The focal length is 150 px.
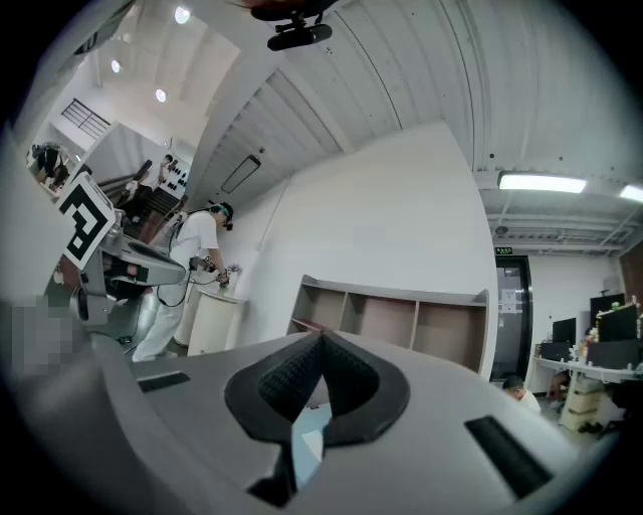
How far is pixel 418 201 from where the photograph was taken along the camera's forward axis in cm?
81.1

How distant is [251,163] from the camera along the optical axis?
1756 mm

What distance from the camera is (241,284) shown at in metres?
1.657

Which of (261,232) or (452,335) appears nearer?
(452,335)

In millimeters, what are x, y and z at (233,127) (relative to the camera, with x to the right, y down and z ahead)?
(-1232, -1764, 1526)

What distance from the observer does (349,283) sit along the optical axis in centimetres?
87.4

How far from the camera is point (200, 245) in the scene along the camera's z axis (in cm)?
105.8

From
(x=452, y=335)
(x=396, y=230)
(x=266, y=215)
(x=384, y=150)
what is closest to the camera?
(x=452, y=335)

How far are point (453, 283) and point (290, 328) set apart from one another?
0.883 m

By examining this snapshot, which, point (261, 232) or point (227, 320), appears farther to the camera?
point (261, 232)

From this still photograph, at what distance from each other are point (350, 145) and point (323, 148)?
0.470m

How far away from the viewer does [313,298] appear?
0.979m

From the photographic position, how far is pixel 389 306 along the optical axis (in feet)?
2.262

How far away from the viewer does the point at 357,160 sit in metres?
1.372

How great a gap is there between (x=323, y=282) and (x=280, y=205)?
1368mm

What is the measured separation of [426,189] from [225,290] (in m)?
1.884

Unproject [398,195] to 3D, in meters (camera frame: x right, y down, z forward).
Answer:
(0.502, -0.402, 0.917)
